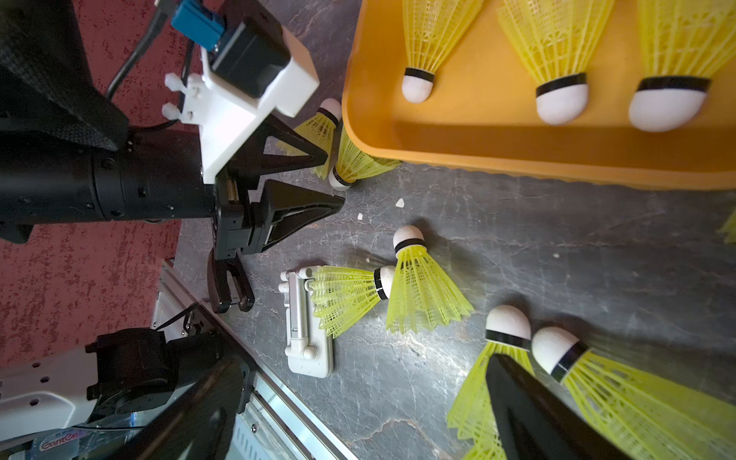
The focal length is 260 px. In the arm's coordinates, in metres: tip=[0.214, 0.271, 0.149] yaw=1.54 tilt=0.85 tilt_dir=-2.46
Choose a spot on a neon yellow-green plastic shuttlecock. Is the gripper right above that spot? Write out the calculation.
Neon yellow-green plastic shuttlecock: pixel (427, 302)
Where the gripper would land: (470, 315)
Error right in the image ≈ -0.016 m
Error up in the image ≈ 0.013 m
Image right, in the arm's axes = (cos(yaw), sin(yaw)) = (cos(1.54), sin(1.54)) = (0.031, 1.000)
Image up, in the arm's axes = (-sin(yaw), cos(yaw)) = (-1.000, 0.031)
Move = error right × image right + error up × image up = -0.016 × (0.031, 1.000) + 0.013 × (-1.000, 0.031) = (-0.013, -0.016) m
New position = tip + move = (0.214, 0.271) + (-0.013, -0.016) = (0.201, 0.255) m
Distance to move = √((-0.013)² + (-0.016)²) = 0.021 m
Lined up (within 0.02 m)? 0.021 ≥ 0.02, so no
